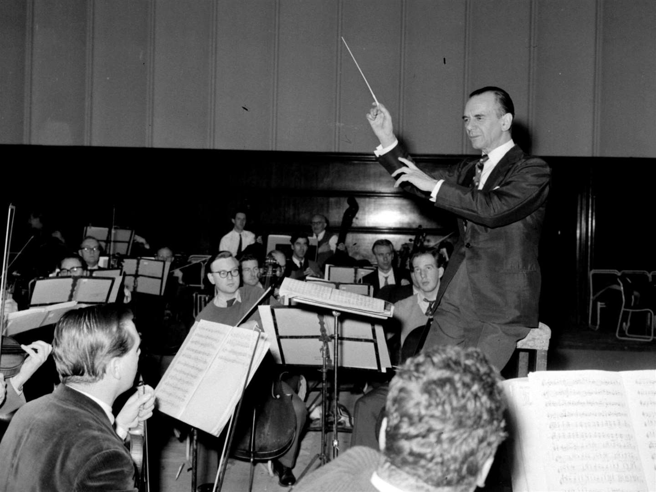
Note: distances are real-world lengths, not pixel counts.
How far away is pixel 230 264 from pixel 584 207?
761 cm

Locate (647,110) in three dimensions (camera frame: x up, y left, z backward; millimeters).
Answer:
(2257, -5333, -9938)

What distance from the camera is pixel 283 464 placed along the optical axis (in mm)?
3789

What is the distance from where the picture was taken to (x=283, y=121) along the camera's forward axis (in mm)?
10734

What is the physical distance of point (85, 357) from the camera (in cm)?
185

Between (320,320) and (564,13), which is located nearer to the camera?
(320,320)

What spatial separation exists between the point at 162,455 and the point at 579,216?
835 cm

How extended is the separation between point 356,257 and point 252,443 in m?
7.64

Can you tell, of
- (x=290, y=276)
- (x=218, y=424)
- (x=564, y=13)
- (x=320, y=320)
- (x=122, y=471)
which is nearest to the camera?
(x=122, y=471)

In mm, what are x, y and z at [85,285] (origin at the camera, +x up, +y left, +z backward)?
(-342, 2100, -5156)

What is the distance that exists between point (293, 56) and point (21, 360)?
860cm

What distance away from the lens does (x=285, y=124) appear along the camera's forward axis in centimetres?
1073

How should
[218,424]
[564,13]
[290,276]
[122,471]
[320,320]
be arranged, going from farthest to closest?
1. [564,13]
2. [290,276]
3. [320,320]
4. [218,424]
5. [122,471]

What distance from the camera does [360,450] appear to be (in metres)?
1.26

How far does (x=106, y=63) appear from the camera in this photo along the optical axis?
35.2ft

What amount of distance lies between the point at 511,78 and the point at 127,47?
679cm

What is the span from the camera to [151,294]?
283 inches

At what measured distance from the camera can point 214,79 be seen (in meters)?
10.7

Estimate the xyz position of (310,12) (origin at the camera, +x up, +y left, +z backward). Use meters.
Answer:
(4.12, 0.32, -10.47)

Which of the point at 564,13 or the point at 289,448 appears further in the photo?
the point at 564,13

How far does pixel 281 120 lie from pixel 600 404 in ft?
31.4

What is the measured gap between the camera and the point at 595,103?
10070mm
